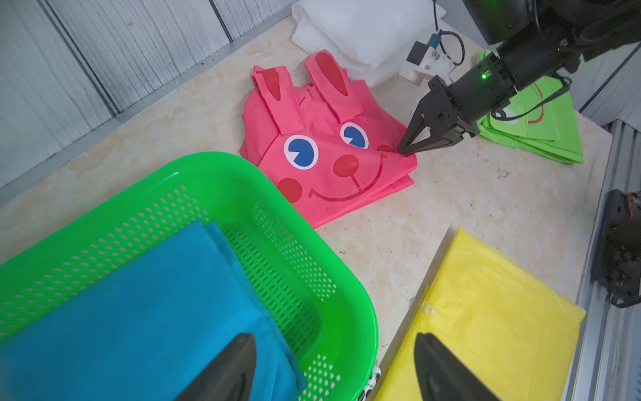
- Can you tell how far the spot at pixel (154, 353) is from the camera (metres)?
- ~0.210 metres
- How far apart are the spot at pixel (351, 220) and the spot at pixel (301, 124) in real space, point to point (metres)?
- ~0.162 metres
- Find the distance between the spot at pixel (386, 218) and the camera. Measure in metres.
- ~0.343 metres
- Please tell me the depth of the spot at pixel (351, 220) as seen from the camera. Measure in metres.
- ~0.334 metres
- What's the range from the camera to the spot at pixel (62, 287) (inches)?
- ~8.0 inches
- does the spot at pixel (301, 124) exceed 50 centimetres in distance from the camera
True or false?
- false
